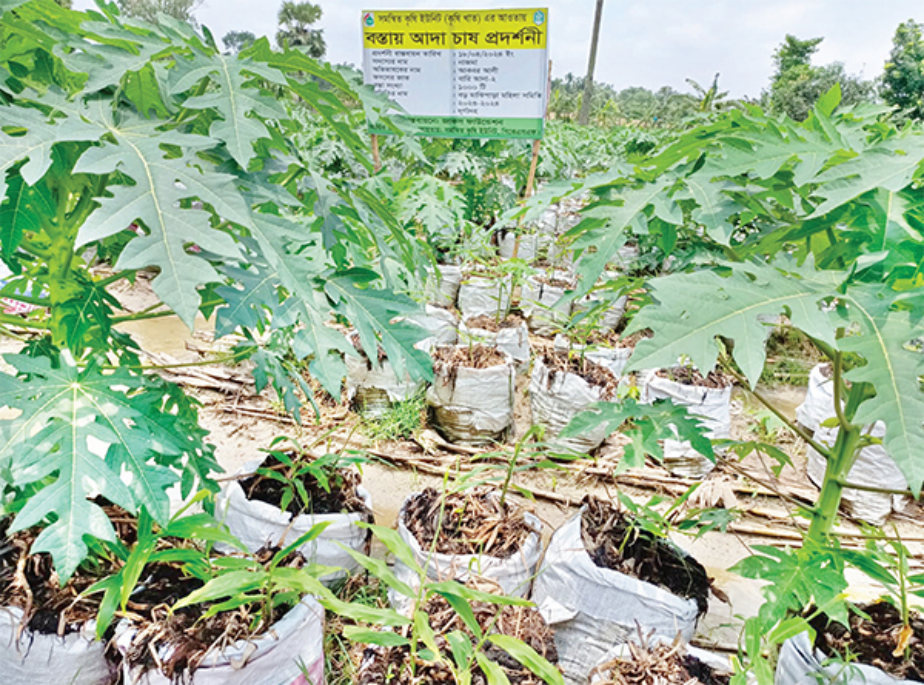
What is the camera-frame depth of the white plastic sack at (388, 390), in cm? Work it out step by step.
Opposite edges: (345, 386), (422, 386)
Actual size parallel to the image plane ≈ 37.1 cm
Size in pixels = 422 - 345 = 77 px
Focal length ≈ 570 px
Distance = focal length * actual size / size in pixels = 570 * 37.1 / 77 = 274.6 cm
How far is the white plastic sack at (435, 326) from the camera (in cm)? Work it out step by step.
Opposite edges: (424, 306), (457, 341)
Actual size parallel to the image plane ≈ 26.1 cm
Size in pixels = sqrt((457 - 424)^2 + (341 - 306)^2) = 48 px
Distance = focal length * actual size / size in pixels = 570 * 26.1 / 48 = 309.9 cm
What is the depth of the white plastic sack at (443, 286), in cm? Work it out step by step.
Opposite edges: (444, 264), (444, 308)
Actual size parallel to the image plane ≈ 29.4 cm
Size in pixels = 308 - 264 = 44 px
Distance = focal length * actual size / size in pixels = 570 * 29.4 / 44 = 380.9 cm
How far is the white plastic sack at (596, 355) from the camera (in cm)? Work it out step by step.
Opposite edges: (556, 334), (626, 363)
Actual size parallel to the image plane ≈ 37.3 cm
Size in pixels = sqrt((626 - 556)^2 + (363 - 334)^2) = 76 px
Distance = focal length * actual size / size in pixels = 570 * 37.3 / 76 = 279.8 cm
